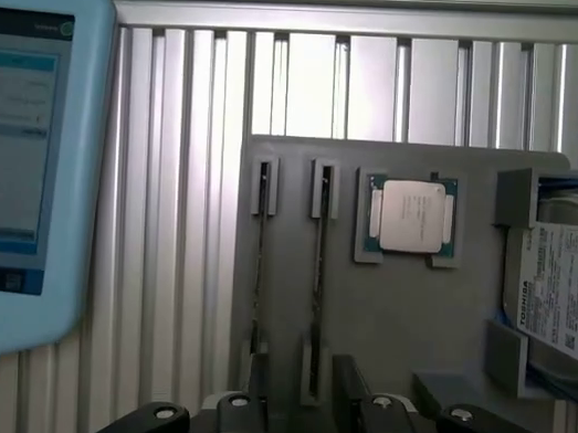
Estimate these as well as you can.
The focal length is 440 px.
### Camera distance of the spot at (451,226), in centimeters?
The spot at (451,226) sits about 26.9 cm away.

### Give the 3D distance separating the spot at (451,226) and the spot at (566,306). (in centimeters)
Estimated: 7.4 cm.

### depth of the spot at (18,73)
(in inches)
Roughly 9.6 in.

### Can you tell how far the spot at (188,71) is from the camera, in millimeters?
It's roughly 280 mm from the lens.

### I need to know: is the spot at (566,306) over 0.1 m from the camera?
yes

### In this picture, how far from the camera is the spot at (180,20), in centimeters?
That's 27.7 cm.

